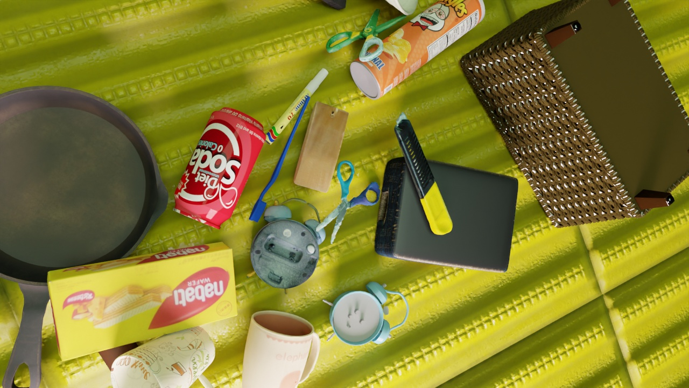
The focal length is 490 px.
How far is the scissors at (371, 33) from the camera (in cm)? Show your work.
Edges: (326, 49), (406, 15)
True span across the line of sight: about 12.1 cm
Span in the image = sqrt((406 - 326)^2 + (49 - 15)^2) = 87 px
Depth = focal length * true span / span in the image = 490 * 12.1 / 87 = 68.1 cm
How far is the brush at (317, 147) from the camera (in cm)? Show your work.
Edges: (332, 106), (309, 188)
True span across the line of sight: about 11.8 cm
Span in the image = sqrt((332 - 309)^2 + (188 - 106)^2) = 85 px
Depth = focal length * true span / span in the image = 490 * 11.8 / 85 = 68.0 cm
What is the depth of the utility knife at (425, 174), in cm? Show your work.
Edges: (400, 115), (444, 235)
True span across the line of sight: about 16.9 cm
Span in the image = sqrt((444 - 400)^2 + (235 - 115)^2) = 128 px
Depth = focal length * true span / span in the image = 490 * 16.9 / 128 = 64.7 cm
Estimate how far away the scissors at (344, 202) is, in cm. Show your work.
Edges: (377, 183), (330, 242)
True span across the line of sight: about 10.5 cm
Span in the image = sqrt((377 - 330)^2 + (242 - 183)^2) = 75 px
Depth = focal length * true span / span in the image = 490 * 10.5 / 75 = 68.6 cm
